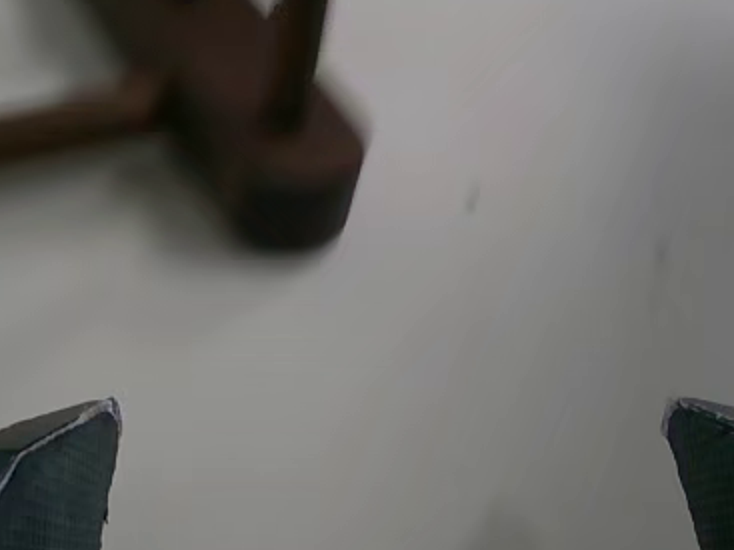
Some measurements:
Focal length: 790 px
Query: What's the range from the camera to the spot at (189, 243)?
Result: 136 millimeters.
Query: Say the depth of the spot at (207, 211).
Result: 142 millimeters.
Query: Is the spot at (435, 219) more distant from the camera than 250 millimeters?
Result: No.
